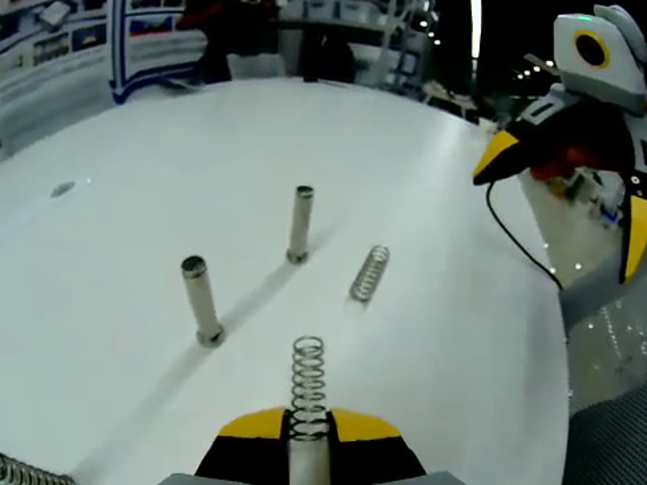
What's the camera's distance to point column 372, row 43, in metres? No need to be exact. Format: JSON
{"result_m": 2.63}
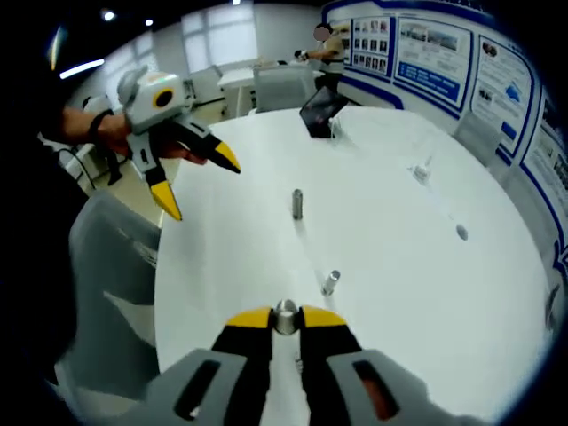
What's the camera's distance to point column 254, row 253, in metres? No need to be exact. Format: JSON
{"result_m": 0.27}
